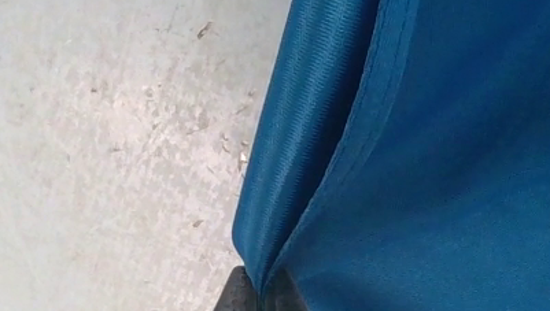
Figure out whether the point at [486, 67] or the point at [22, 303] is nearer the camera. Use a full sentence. Of the point at [486, 67] and the point at [22, 303], the one nearer the lens is the point at [486, 67].
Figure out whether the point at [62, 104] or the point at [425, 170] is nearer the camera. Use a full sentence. Of the point at [62, 104] and the point at [425, 170], the one nearer the lens is the point at [425, 170].
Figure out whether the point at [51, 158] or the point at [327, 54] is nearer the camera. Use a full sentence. Of the point at [51, 158] and the point at [327, 54], the one nearer the lens is the point at [327, 54].
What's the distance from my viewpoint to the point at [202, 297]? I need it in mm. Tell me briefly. The point at [202, 297] sits 206 millimetres from the camera.
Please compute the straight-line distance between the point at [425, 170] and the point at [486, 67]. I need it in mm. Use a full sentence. The point at [425, 170] and the point at [486, 67] are 31 millimetres apart.
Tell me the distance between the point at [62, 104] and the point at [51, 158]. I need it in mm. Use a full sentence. The real-world distance between the point at [62, 104] and the point at [51, 158] is approximately 21 millimetres.
